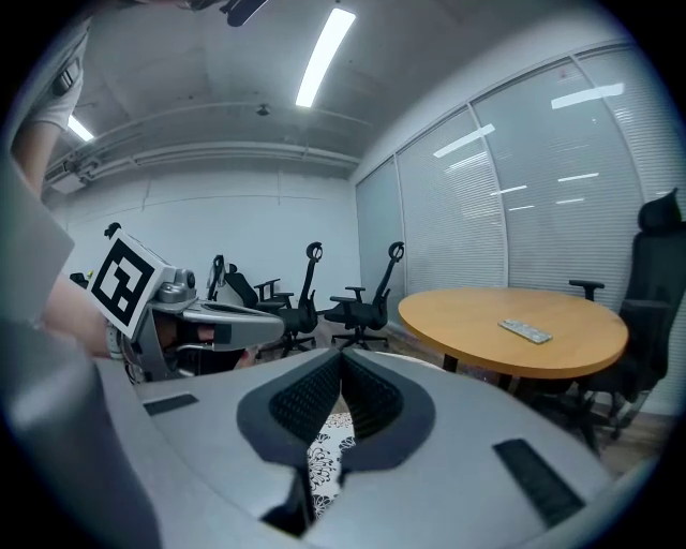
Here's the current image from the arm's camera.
Comparing how far the surface at <461, 294> and the surface at <212, 256> are from the camera, the farther is the surface at <212, 256>.
For the surface at <355, 322> versus the surface at <381, 168>, closer to the camera is the surface at <355, 322>.
The picture puts the surface at <295, 233> at a depth of 2.6 m.
